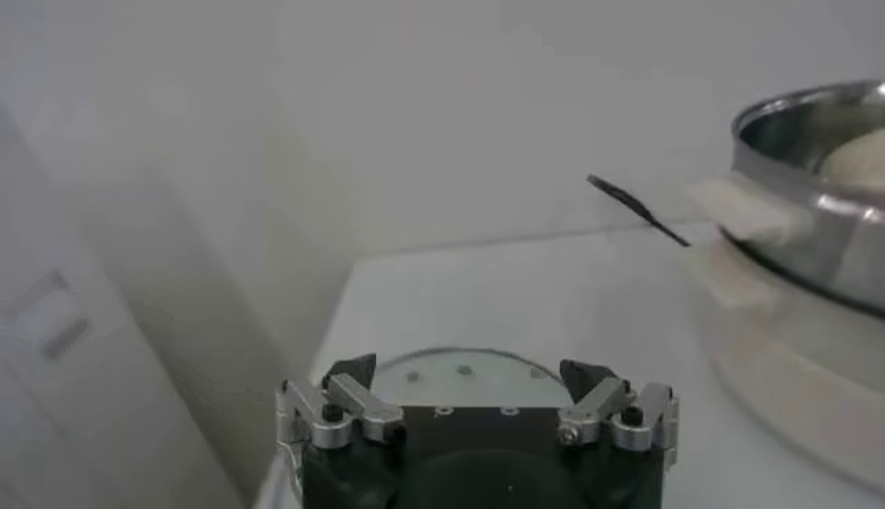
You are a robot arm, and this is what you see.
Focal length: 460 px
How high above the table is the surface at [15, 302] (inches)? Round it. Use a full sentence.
Measured up from the table, the surface at [15, 302] is at 5 inches.
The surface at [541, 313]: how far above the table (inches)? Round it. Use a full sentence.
The surface at [541, 313] is 0 inches above the table.
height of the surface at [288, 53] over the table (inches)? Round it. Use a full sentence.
Measured up from the table, the surface at [288, 53] is at 12 inches.
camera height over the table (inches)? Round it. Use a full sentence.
The lens's height over the table is 14 inches.
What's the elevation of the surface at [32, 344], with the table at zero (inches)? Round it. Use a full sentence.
Relative to the table, the height of the surface at [32, 344] is 3 inches.
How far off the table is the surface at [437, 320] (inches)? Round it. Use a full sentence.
Relative to the table, the height of the surface at [437, 320] is 0 inches.
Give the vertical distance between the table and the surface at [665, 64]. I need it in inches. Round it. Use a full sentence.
Measured up from the table, the surface at [665, 64] is at 9 inches.
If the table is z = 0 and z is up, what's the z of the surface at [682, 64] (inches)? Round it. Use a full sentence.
The surface at [682, 64] is 9 inches above the table.
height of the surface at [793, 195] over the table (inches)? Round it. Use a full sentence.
Measured up from the table, the surface at [793, 195] is at 8 inches.
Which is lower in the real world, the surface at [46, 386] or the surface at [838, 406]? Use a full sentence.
Of the surface at [46, 386] and the surface at [838, 406], the surface at [46, 386] is lower.
